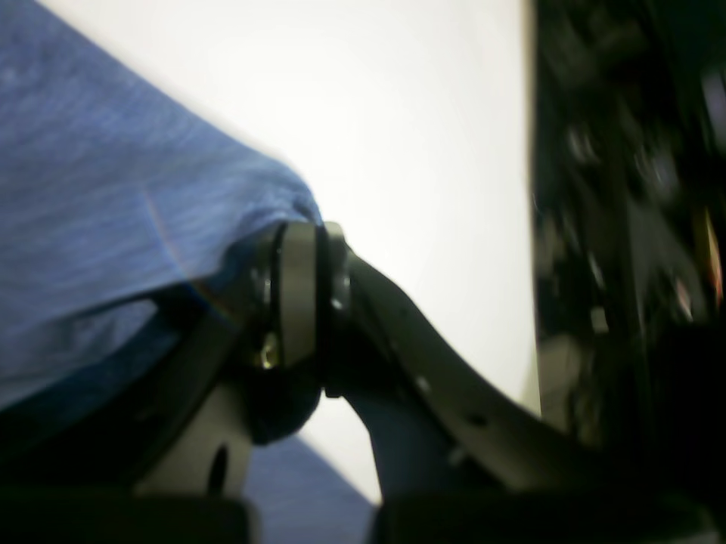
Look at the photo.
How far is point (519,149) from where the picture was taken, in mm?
498 mm
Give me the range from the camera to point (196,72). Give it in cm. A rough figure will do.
20 cm
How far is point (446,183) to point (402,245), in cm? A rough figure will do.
9 cm
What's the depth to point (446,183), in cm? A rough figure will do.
37 cm
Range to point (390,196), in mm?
306 mm
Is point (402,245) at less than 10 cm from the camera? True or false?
false
